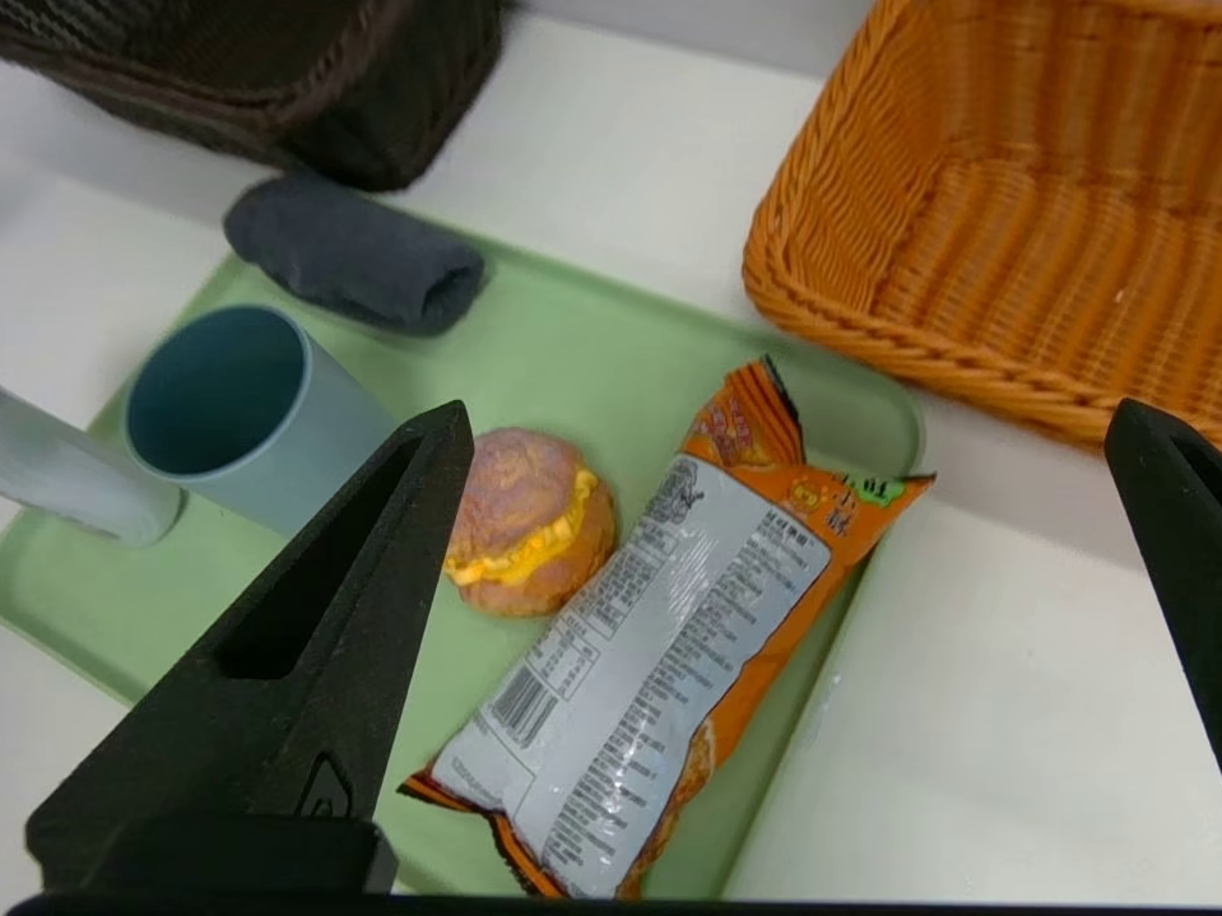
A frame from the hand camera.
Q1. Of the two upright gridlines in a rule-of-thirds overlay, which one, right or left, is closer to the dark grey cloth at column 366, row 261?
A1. Left.

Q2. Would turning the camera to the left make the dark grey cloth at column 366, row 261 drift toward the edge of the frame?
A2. No.

